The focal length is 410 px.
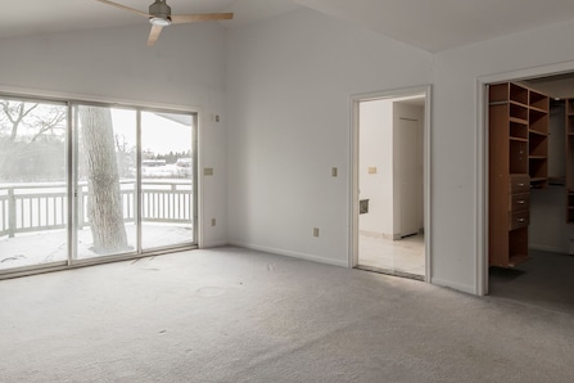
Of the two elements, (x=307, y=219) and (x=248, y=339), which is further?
(x=307, y=219)

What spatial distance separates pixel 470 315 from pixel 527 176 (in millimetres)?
2205

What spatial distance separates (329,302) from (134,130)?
3286mm

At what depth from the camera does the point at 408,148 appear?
7.16 meters

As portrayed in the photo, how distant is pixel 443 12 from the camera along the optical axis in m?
3.03

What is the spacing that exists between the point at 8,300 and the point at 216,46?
4.20m

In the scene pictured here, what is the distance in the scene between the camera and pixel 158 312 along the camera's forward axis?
3.36m

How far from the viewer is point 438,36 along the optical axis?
3.64 metres

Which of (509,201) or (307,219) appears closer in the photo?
(509,201)

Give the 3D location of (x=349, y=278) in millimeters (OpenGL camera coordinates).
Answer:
(652, -917, -4546)

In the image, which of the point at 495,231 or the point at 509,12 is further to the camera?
the point at 495,231

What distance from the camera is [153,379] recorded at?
7.69 feet

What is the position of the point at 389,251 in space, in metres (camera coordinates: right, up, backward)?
(1.41, -0.83, -6.01)

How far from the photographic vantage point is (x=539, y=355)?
9.35 feet

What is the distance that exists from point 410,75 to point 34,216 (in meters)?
4.37

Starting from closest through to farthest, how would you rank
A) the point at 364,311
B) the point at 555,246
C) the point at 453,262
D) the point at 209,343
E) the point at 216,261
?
the point at 209,343 → the point at 364,311 → the point at 453,262 → the point at 216,261 → the point at 555,246

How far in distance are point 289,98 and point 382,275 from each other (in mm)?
2470

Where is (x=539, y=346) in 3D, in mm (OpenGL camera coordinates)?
(1669, -1023, -2989)

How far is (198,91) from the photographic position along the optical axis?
18.9 feet

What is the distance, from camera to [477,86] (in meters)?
3.93

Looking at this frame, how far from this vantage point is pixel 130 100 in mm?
5041

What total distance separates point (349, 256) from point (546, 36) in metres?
2.85

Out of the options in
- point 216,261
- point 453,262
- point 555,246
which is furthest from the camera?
point 555,246
